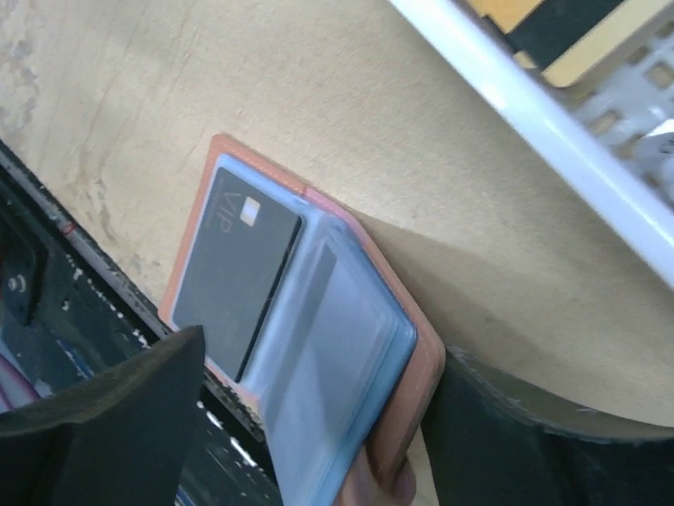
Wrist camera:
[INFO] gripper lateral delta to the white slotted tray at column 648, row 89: Right: 8.7 centimeters
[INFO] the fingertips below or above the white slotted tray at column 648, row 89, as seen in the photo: Below
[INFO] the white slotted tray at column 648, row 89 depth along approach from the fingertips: 2.7 centimeters
